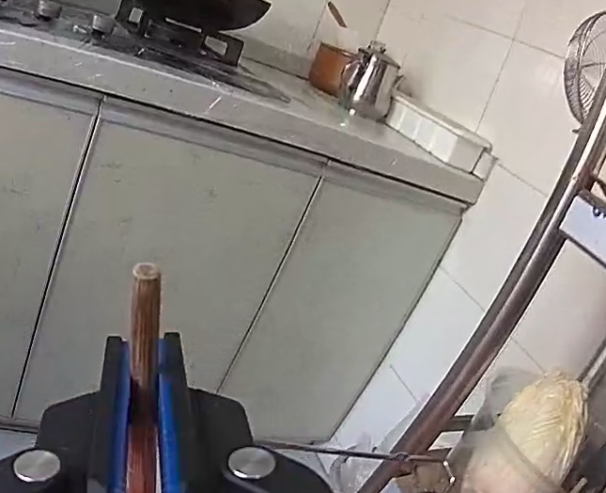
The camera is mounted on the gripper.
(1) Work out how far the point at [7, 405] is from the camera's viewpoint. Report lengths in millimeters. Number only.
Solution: 982
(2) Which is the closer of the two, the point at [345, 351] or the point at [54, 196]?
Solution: point at [54, 196]
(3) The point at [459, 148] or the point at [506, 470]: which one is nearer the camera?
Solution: point at [506, 470]
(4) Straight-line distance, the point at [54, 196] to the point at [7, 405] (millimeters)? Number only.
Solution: 466
